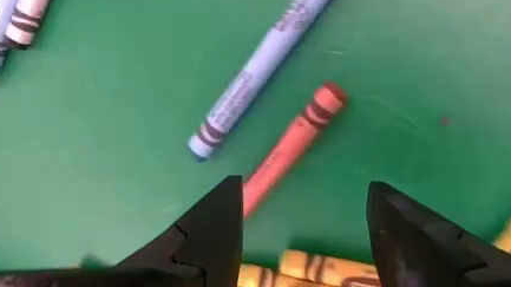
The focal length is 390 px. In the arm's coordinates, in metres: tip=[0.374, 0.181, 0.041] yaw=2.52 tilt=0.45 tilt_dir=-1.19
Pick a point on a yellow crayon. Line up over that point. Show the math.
Yellow crayon: pixel (320, 268)
Going straight down, the gripper lands at: (325, 180)
Gap right in the image: about 0.001 m
Gap up in the image: about -0.027 m
Image right, in the arm's axes = (cos(yaw), sin(yaw)) = (cos(2.52), sin(2.52)) = (-0.813, 0.582)
Image up, in the arm's axes = (-sin(yaw), cos(yaw)) = (-0.582, -0.813)
Move = gap right * image right + gap up * image up = 0.001 * (-0.813, 0.582) + (-0.027) * (-0.582, -0.813) = (0.015, 0.023) m
Target = tip + move = (0.374, 0.181) + (0.015, 0.023) = (0.389, 0.204) m
Distance to move = sqrt(0.015^2 + 0.023^2) = 0.027 m
Lined up before moving (within 0.02 m)? 0.027 >= 0.02, so no
